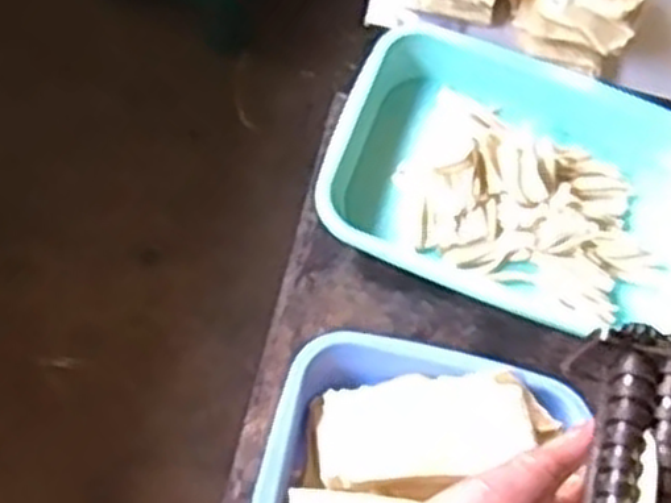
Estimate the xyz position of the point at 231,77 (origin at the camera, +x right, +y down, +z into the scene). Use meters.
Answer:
(-0.197, -0.330, 1.926)

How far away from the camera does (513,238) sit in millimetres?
811

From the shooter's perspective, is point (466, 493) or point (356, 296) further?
point (356, 296)

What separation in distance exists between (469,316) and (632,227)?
0.165m

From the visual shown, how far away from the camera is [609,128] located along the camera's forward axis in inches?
35.22

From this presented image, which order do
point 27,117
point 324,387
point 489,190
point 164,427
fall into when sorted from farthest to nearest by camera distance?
point 27,117 → point 164,427 → point 489,190 → point 324,387

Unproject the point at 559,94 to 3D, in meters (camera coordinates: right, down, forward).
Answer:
(0.195, -0.137, 0.907)

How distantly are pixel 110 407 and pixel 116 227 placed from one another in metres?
0.344

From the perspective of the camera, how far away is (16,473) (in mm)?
1486

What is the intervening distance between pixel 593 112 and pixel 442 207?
0.189 metres

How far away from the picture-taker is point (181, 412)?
1.511 metres

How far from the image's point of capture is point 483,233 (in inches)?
31.82

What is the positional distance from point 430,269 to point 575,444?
0.290 meters

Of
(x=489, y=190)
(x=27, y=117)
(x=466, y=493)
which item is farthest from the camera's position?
(x=27, y=117)

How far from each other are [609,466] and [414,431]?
21.9cm

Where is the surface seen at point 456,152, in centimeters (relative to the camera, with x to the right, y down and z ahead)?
(9.6, -7.9, 82.2)

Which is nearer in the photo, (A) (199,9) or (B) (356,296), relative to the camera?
(B) (356,296)

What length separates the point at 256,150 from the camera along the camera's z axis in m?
1.845

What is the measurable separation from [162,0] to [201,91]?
0.185 m

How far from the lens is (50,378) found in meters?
1.563

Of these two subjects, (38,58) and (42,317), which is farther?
(38,58)

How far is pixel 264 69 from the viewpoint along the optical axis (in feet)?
6.126

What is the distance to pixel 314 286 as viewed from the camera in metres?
0.784
